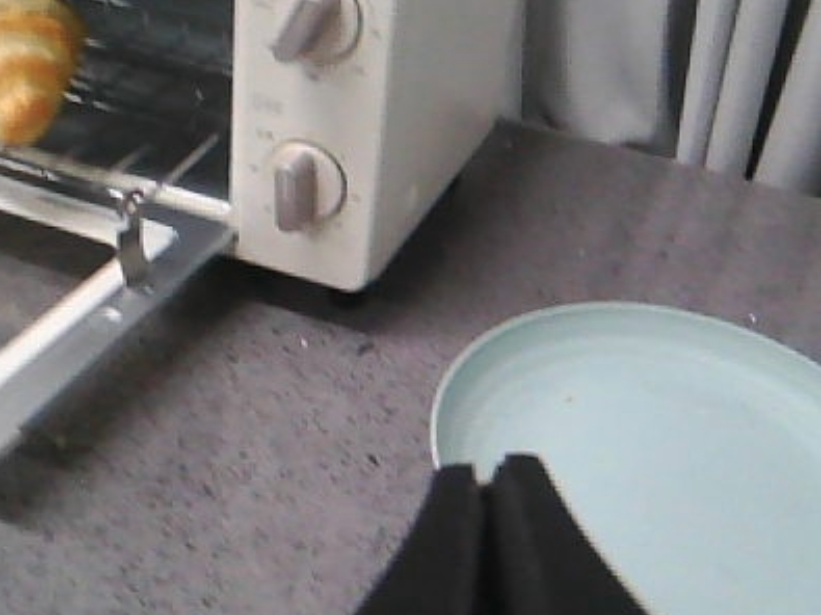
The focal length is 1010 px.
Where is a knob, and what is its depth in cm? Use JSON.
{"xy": [306, 175], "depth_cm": 43.3}
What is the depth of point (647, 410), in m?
0.460
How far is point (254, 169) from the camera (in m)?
0.448
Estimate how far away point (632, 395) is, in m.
0.467
